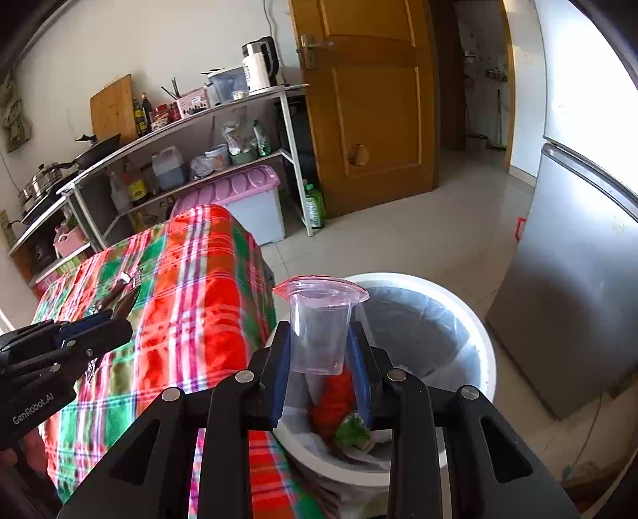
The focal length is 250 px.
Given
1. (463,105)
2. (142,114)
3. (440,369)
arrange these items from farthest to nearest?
(463,105), (142,114), (440,369)

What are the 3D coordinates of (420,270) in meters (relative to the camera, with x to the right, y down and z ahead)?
(0.426, 0.004, 0.957)

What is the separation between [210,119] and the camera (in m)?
1.075

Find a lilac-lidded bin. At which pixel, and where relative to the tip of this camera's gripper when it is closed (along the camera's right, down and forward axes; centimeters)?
[247,191], offset (-30.4, -37.2, 86.9)

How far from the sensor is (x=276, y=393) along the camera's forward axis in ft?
0.244

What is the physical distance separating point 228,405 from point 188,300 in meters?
0.225

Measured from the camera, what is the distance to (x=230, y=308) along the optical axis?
0.249 m

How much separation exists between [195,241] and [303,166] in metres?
0.976

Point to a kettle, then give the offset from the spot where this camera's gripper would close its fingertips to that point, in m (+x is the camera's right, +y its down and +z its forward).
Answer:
[258,63], offset (-0.215, -0.792, 0.522)

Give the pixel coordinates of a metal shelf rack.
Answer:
(223, 116)

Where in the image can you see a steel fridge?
(577, 259)

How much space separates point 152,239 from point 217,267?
0.219 m

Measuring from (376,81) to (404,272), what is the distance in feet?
3.057

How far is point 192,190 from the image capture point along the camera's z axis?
115.3cm

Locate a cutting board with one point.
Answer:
(113, 107)

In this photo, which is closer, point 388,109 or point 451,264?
point 451,264

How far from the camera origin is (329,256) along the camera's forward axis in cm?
110.5

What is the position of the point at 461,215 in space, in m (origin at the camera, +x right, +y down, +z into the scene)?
(0.829, -0.308, 1.218)

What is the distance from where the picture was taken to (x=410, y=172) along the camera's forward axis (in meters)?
1.304

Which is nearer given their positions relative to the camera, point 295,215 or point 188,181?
point 188,181

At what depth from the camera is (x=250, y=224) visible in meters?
1.106

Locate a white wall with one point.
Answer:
(160, 48)

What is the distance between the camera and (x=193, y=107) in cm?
80.7
